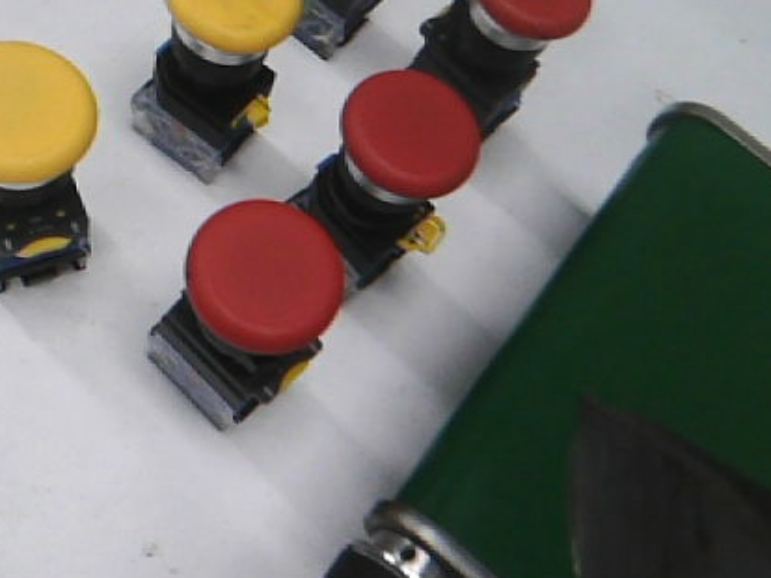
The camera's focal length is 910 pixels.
**Question:** To move the red button at (263, 263) farther from the middle of the picture, which way would it have to go, right or left?
**Answer:** left

**Question:** In a y-up frame laid over the photo, is the y component of the offset vector from the yellow button at (10, 105) toward the red button at (263, 263) positive or negative?
**Answer:** negative

**Question:** If the yellow button at (10, 105) and the red button at (263, 263) traded places in a tray, with the yellow button at (10, 105) moving to where the red button at (263, 263) is, which way in the image would the yellow button at (10, 105) move, right or left?
**Answer:** right

**Question:** Ranked by vertical place in the image, with rank 1 nearest the top edge, which of the red button at (263, 263) or the yellow button at (10, 105) has the higher-numbered rank?
**Answer:** the red button

**Question:** Should the camera swing right or left to carry the yellow button at (10, 105) away from the centre of the view?
**Answer:** right

